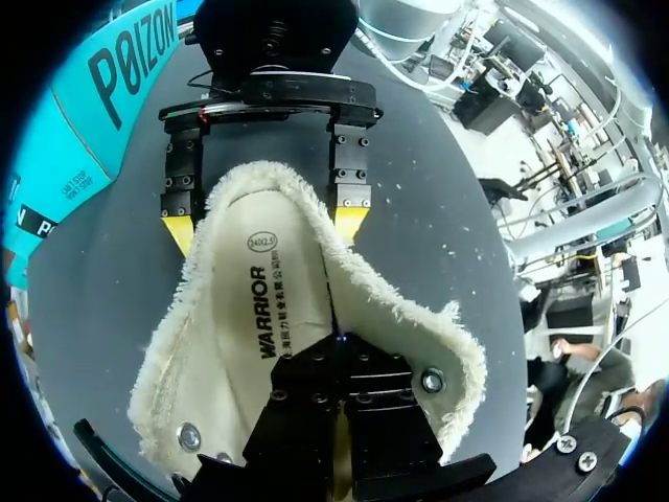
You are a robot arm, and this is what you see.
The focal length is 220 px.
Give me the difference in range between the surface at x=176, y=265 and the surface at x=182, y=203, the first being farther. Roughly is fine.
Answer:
Roughly 31 millimetres farther from the camera.
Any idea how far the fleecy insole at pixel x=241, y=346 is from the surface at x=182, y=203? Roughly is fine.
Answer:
My estimate is 82 millimetres.
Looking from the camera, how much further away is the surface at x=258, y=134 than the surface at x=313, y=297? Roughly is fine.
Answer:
Just about 46 millimetres.
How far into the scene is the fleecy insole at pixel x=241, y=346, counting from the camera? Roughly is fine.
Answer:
Approximately 102 millimetres.
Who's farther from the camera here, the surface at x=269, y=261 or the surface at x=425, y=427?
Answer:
The surface at x=269, y=261 sits farther back.
